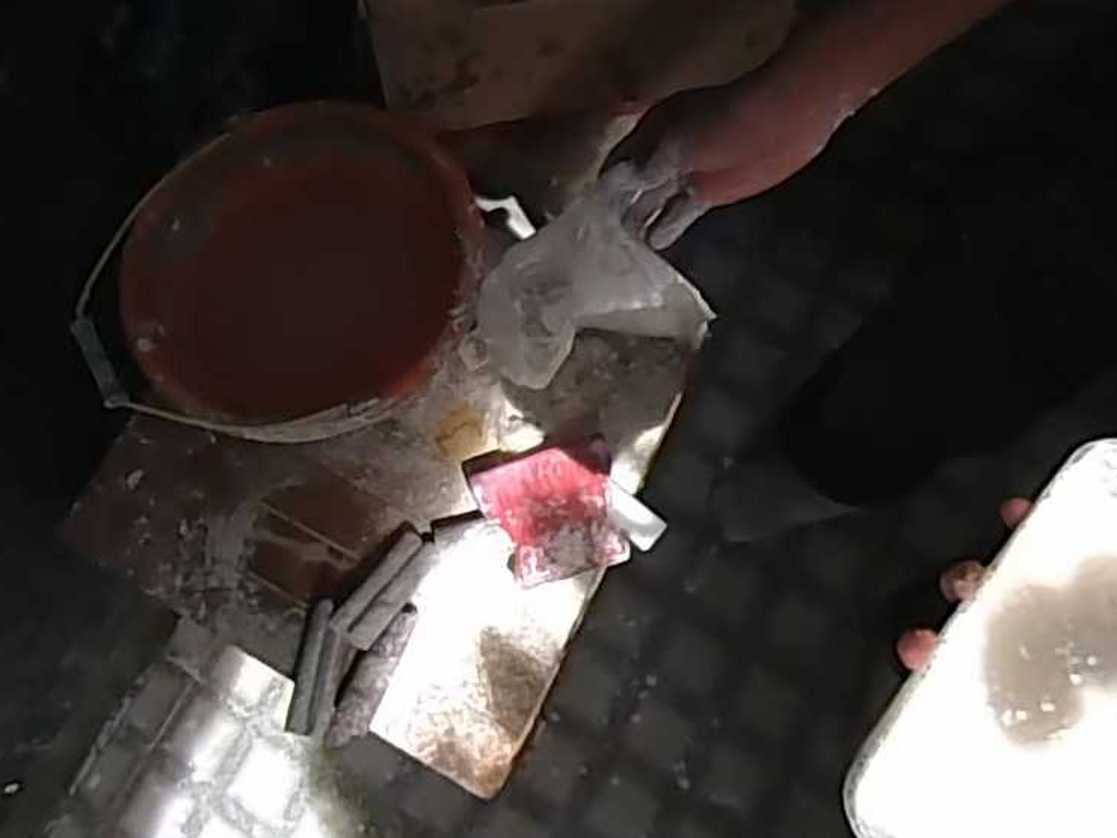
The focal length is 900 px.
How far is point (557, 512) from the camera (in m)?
0.762
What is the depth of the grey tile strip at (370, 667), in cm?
74.0
